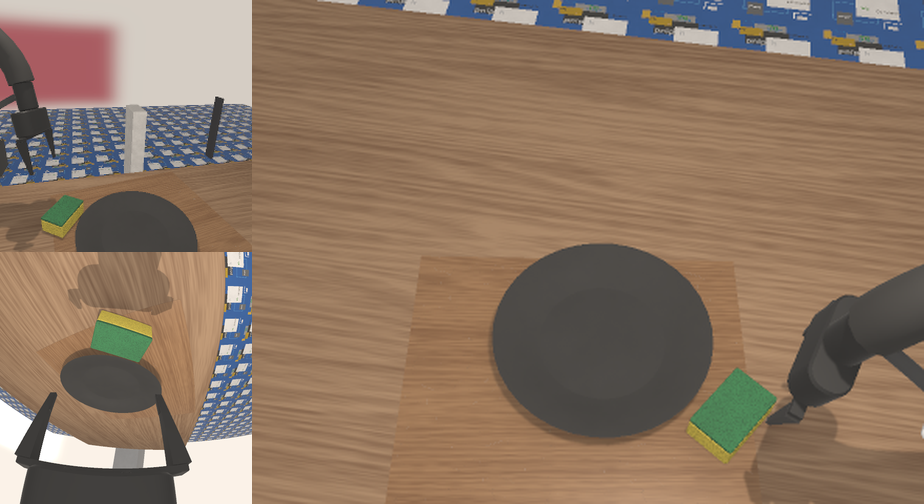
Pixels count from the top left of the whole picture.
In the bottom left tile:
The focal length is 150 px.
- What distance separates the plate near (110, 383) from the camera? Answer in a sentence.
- The estimated depth of the plate near (110, 383) from the camera is 39.6 cm.
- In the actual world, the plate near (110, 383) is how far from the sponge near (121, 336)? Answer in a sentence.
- Taking depth into account, the plate near (110, 383) and the sponge near (121, 336) are 19.0 cm apart.
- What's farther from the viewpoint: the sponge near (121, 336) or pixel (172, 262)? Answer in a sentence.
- When the sponge near (121, 336) and pixel (172, 262) are compared by camera distance, the farther is the sponge near (121, 336).
